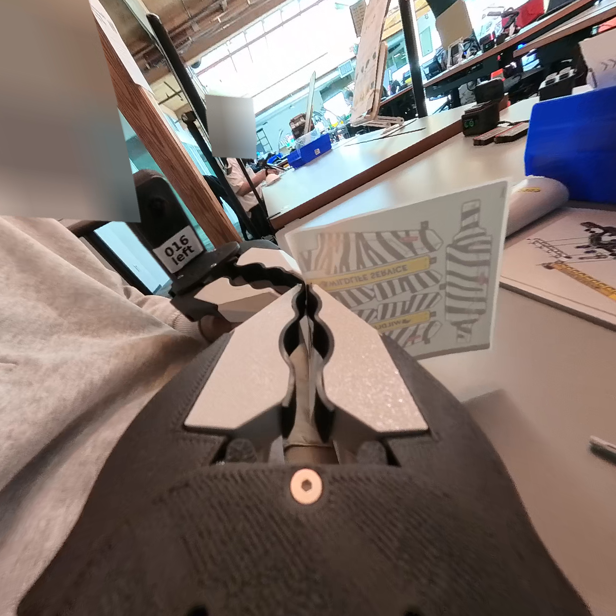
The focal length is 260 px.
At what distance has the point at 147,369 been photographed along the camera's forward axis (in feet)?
0.649

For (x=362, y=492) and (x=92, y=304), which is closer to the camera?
(x=362, y=492)

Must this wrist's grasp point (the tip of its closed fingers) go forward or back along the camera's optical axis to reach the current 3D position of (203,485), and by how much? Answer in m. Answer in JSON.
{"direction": "back", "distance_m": 0.103}

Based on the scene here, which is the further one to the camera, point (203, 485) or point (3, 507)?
point (3, 507)

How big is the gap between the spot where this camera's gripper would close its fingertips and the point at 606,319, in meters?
0.194

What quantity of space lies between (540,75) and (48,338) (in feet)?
10.539

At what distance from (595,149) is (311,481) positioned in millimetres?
363

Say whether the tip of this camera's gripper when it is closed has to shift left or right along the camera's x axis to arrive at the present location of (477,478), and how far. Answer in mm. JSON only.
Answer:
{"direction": "right", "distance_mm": 36}

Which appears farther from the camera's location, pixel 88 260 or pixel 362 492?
pixel 88 260

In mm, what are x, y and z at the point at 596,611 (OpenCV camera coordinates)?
(105, 110, 94)

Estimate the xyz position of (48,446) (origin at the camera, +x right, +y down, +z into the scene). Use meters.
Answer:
(-0.139, 0.074, 0.139)

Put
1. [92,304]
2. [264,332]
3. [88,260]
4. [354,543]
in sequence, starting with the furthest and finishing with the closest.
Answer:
[88,260]
[92,304]
[264,332]
[354,543]

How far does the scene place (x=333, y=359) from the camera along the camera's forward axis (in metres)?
0.084

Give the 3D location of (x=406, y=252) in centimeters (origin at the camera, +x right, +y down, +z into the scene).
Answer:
(5.2, -2.9, 13.6)

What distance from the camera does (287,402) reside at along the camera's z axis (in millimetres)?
71

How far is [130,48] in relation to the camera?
423.7 cm

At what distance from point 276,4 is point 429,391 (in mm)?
6901

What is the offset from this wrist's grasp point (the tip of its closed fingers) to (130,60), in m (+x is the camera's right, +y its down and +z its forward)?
(-0.984, -1.353, 1.277)

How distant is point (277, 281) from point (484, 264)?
0.411 feet

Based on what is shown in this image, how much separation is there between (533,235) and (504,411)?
20.3 cm

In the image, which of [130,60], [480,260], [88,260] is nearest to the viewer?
[480,260]

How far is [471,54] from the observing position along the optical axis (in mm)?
2238

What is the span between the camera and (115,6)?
11.632 ft

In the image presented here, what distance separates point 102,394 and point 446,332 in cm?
21.4

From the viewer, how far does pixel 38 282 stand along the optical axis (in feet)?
0.694

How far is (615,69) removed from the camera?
20.4 cm

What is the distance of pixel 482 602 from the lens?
38 millimetres
